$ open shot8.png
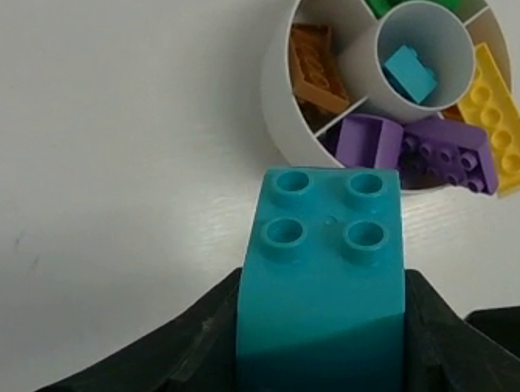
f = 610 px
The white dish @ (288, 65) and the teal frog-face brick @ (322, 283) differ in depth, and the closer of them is the teal frog-face brick.
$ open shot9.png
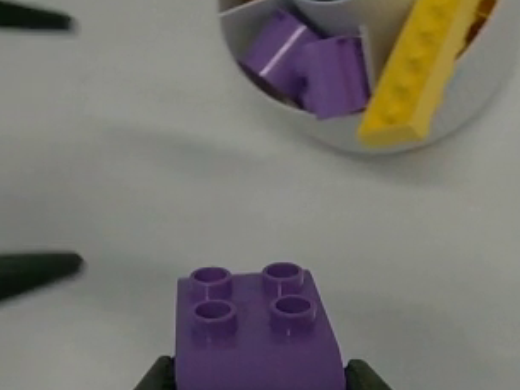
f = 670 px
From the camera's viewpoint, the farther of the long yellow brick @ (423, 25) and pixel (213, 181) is pixel (213, 181).
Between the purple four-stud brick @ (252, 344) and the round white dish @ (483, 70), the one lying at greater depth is the round white dish.
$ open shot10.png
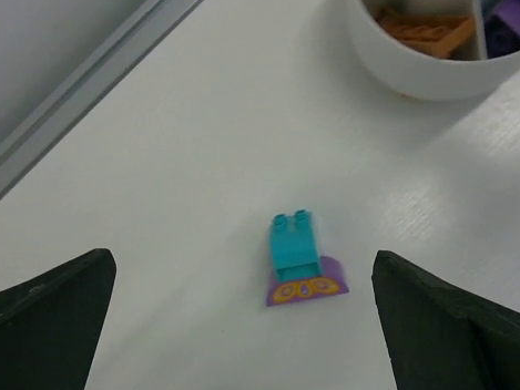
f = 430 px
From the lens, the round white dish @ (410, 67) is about 0.29 meters away.
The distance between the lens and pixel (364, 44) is 0.31 meters.
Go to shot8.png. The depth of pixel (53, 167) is 0.40 meters.
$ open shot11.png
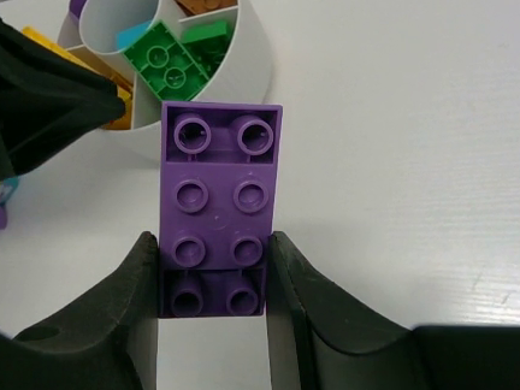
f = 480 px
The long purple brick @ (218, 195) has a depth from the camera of 0.13 meters.
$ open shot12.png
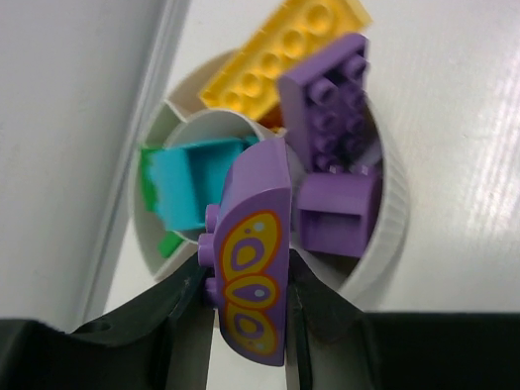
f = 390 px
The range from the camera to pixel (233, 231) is 0.09 meters.
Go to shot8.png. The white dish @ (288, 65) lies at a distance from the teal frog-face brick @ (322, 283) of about 0.25 meters.
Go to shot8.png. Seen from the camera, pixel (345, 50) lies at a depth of 0.37 meters.
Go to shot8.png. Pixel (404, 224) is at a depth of 0.44 meters.
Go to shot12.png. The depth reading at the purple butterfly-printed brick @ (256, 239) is 0.09 meters.
